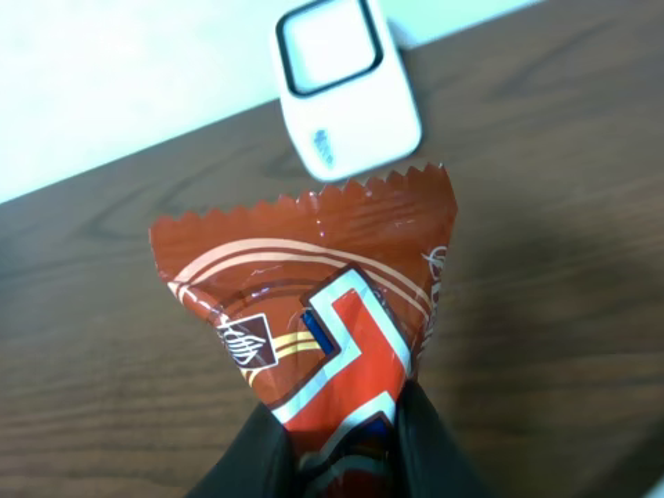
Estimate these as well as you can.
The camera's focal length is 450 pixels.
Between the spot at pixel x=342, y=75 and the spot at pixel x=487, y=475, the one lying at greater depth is the spot at pixel x=342, y=75.
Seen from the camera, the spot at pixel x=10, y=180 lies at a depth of 51 cm.
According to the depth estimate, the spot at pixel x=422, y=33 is 39 cm from the camera.
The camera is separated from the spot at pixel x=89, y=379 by 32 cm.
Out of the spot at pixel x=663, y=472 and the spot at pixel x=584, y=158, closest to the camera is the spot at pixel x=663, y=472.
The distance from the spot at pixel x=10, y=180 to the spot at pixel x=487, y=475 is 56 cm.
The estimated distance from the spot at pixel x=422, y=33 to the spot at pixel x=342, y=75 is 14 cm.
